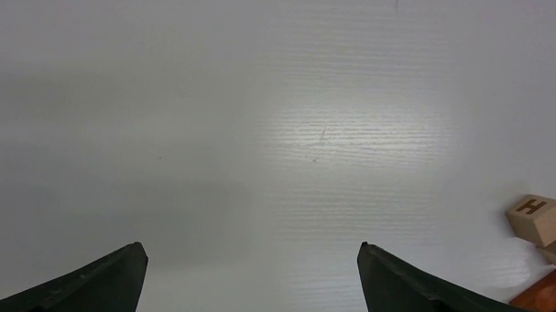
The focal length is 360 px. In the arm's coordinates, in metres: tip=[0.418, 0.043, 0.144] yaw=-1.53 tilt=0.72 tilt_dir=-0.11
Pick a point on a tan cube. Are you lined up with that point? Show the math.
Tan cube: pixel (529, 215)
Where the gripper would land, going straight down: (233, 204)
Error right in the image ≈ 0.248 m
Error up in the image ≈ -0.014 m
Image right, in the arm's axes = (cos(yaw), sin(yaw)) = (cos(-1.53), sin(-1.53)) = (0.041, -0.999)
Image up, in the arm's axes = (-sin(yaw), cos(yaw)) = (0.999, 0.041)
Move = error right × image right + error up × image up = 0.248 × (0.041, -0.999) + (-0.014) × (0.999, 0.041) = (-0.004, -0.248) m
Target = tip + move = (0.418, 0.043) + (-0.004, -0.248) = (0.414, -0.205) m
Distance to move = √((-0.004)² + (-0.248)²) = 0.248 m
Lined up (within 0.02 m)? 0.248 ≥ 0.02, so no
